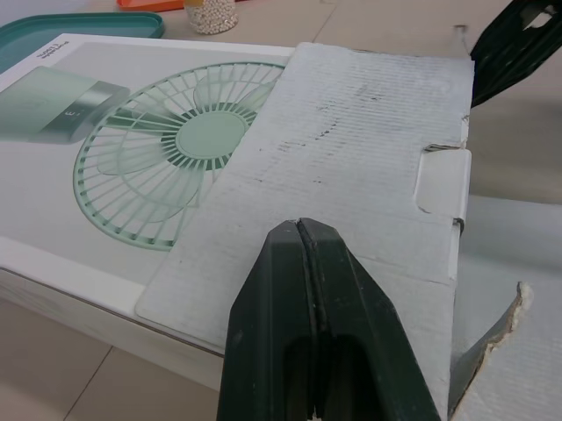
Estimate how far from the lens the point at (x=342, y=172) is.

129 millimetres

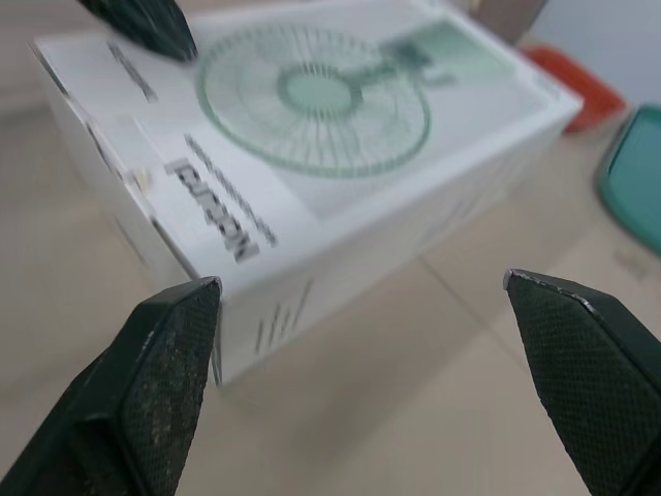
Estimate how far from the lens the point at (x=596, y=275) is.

300 millimetres

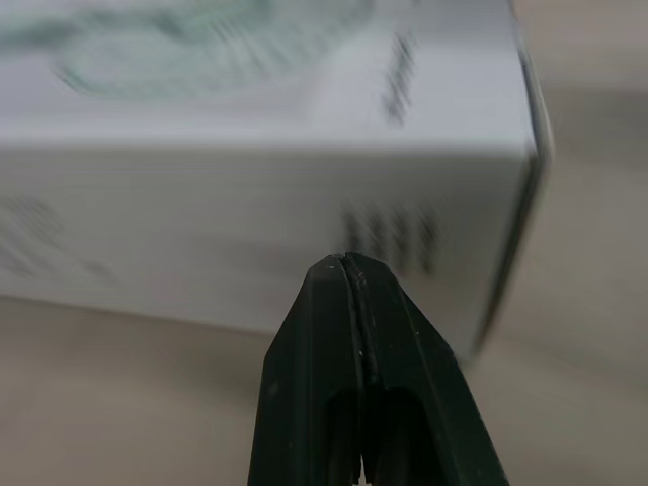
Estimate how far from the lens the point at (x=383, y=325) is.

66 millimetres

